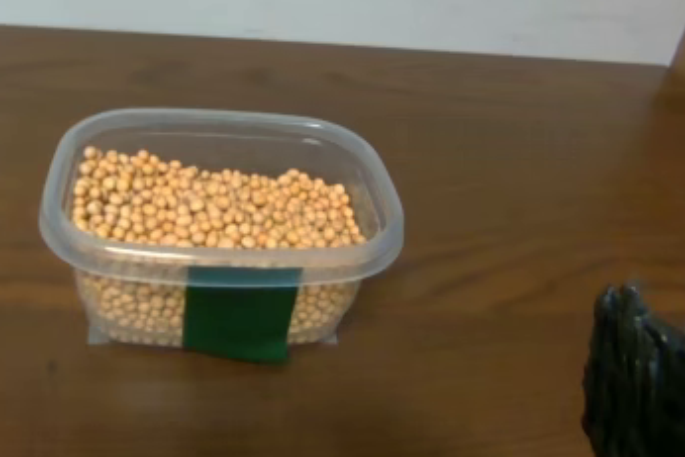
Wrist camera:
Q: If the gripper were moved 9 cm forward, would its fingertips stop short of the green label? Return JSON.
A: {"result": true}
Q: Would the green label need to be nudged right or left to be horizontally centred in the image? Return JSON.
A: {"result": "right"}
